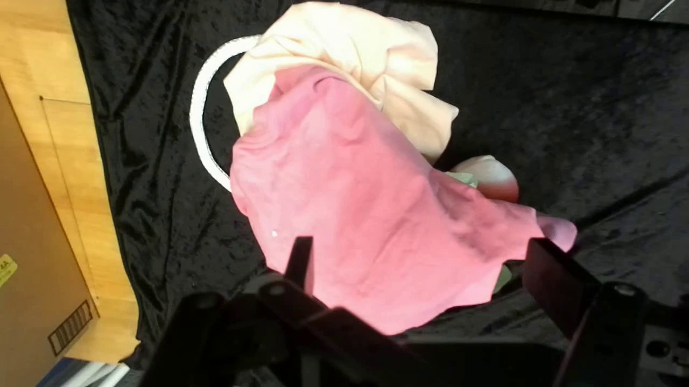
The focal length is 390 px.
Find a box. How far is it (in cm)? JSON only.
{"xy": [46, 302], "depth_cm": 52.1}
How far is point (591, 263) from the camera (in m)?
0.483
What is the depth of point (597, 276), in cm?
49.1
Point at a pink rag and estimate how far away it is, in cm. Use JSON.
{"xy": [336, 181], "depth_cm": 34.7}
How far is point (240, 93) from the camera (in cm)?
39.0
